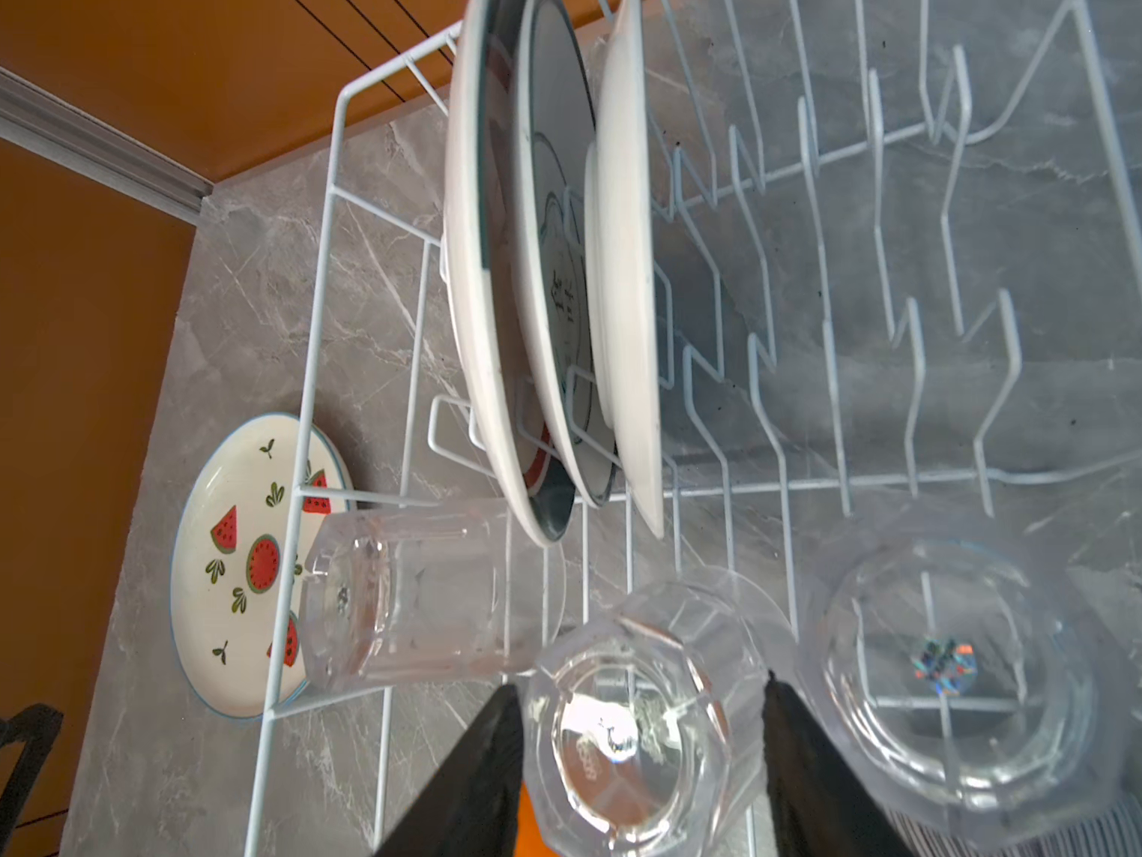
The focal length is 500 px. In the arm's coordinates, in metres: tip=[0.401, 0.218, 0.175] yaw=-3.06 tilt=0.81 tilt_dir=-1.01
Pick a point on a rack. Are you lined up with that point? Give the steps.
Rack: at (727, 175)
Where the gripper would land if it went straight down: (720, 656)
Offset right in the picture ≈ -0.018 m
Offset up in the picture ≈ 0.225 m
Picture right, in the arm's axes = (cos(yaw), sin(yaw)) = (cos(-3.06), sin(-3.06)) = (-0.997, -0.082)
Picture up, in the arm's axes = (-sin(yaw), cos(yaw)) = (0.082, -0.997)
Move = offset right × picture right + offset up × picture up = -0.018 × (-0.997, -0.082) + 0.225 × (0.082, -0.997) = (0.036, -0.223) m
Goal = tip + move = (0.401, 0.218) + (0.036, -0.223) = (0.437, -0.005) m
Length of the move = √(0.036² + (-0.223)²) = 0.226 m
Lined up (within 0.02 m)? 0.226 ≥ 0.02, so no
